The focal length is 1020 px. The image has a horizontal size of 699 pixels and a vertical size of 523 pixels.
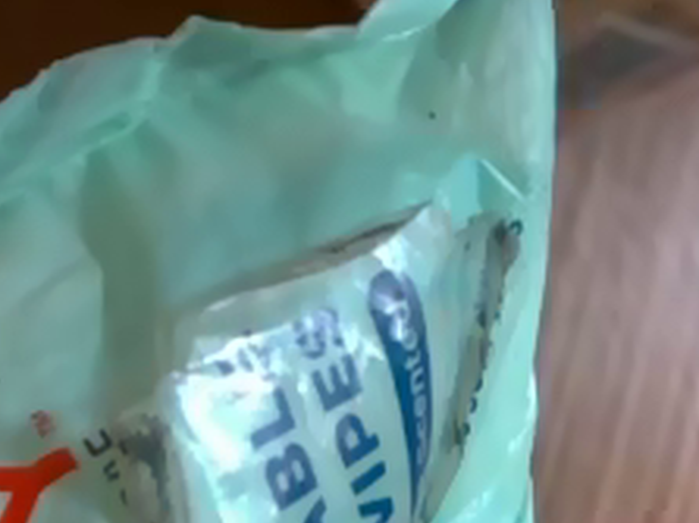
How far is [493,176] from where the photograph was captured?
0.087 meters

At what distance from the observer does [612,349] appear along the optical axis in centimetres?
16.8

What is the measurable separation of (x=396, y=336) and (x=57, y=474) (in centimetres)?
2.6

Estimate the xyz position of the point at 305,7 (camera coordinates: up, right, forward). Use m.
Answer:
(0.040, -0.007, 0.160)

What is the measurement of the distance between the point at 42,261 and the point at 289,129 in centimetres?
2.2

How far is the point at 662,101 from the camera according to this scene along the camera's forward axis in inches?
7.09

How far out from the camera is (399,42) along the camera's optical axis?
88 millimetres

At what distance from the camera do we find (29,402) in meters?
0.073

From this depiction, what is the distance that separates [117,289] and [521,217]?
36mm

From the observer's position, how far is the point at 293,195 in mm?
80

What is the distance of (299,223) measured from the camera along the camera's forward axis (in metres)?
0.079

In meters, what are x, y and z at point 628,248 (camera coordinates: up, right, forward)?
(0.002, 0.046, 0.172)

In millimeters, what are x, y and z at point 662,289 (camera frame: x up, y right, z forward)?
(-5, 52, 173)

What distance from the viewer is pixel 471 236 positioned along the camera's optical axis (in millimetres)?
85

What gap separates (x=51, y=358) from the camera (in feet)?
0.245
